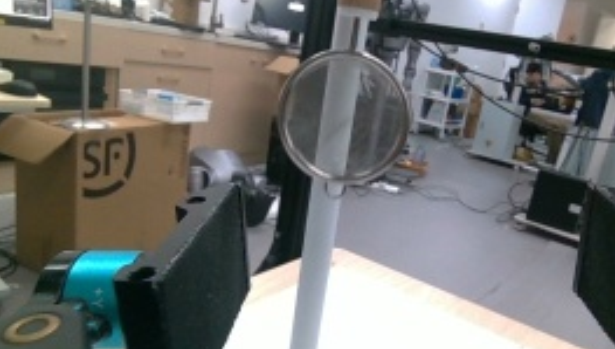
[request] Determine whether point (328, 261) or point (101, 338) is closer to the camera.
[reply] point (101, 338)
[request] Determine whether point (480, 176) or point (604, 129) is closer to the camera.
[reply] point (604, 129)
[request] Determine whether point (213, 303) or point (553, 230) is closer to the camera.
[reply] point (213, 303)
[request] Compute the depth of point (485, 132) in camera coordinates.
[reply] 498 cm
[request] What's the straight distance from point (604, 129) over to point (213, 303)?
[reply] 350 cm
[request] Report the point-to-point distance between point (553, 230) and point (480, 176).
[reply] 141 cm
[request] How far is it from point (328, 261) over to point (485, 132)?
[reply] 502 cm
